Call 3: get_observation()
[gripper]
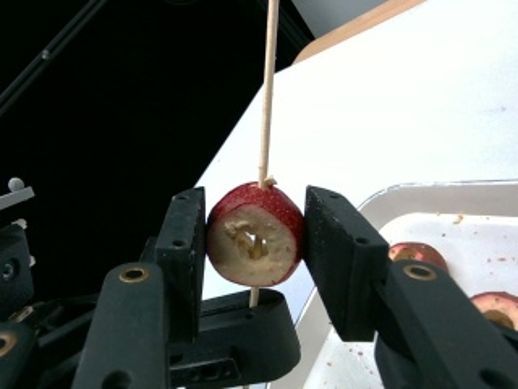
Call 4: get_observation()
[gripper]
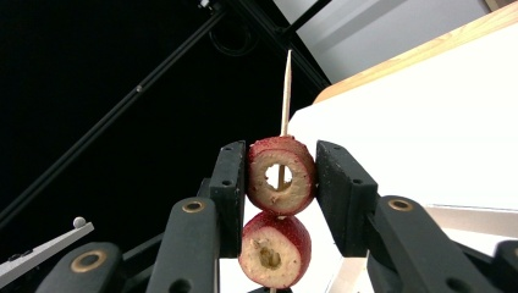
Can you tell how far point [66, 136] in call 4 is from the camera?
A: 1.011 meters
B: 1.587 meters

A

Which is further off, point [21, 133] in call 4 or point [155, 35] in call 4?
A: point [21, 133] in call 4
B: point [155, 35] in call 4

B

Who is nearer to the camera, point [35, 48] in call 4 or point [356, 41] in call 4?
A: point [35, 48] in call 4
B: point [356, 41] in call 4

A

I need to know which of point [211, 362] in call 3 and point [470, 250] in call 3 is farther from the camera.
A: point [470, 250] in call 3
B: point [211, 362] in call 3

A

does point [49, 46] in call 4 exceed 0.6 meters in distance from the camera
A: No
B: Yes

B

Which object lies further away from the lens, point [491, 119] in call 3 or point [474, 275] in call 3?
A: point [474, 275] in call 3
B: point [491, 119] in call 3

B

